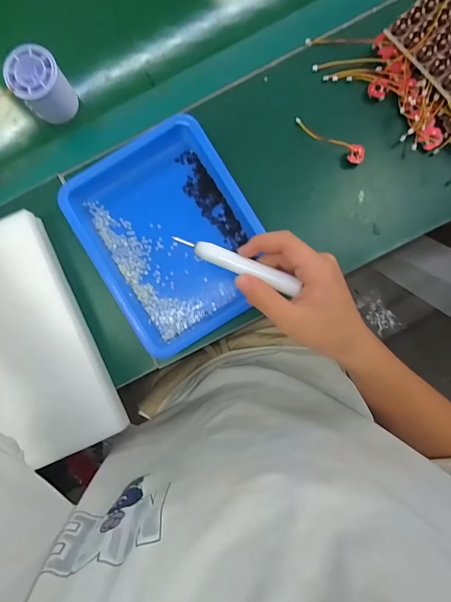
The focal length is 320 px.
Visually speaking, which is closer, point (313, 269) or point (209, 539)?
point (209, 539)

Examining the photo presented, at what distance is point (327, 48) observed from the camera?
364 mm

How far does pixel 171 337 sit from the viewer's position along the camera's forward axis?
0.359m

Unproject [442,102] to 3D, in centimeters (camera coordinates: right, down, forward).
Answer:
(22.7, -20.7, 33.2)

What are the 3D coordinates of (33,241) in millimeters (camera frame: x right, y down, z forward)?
(-201, -62, 332)

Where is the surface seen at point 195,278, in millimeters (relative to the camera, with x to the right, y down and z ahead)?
(-34, -25, 361)

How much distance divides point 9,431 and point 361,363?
345 millimetres

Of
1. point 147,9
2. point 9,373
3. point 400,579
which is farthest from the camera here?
point 147,9

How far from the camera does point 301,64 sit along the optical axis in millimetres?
362

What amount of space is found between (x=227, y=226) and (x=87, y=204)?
160mm

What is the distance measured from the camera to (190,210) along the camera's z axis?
0.362 meters

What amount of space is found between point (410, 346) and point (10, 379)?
1085 millimetres

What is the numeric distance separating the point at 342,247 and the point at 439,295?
92.8 centimetres

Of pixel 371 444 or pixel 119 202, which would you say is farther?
pixel 119 202

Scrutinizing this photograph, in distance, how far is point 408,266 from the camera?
1114mm

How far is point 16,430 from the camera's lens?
12.57 inches

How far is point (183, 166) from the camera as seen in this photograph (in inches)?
14.25

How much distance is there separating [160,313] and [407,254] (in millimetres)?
1039

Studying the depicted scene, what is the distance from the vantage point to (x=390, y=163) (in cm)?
36.1

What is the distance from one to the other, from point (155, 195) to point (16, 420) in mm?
277

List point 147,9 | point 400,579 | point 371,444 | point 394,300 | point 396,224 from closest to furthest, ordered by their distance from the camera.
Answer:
point 400,579
point 371,444
point 396,224
point 147,9
point 394,300

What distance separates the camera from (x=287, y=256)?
0.248 m
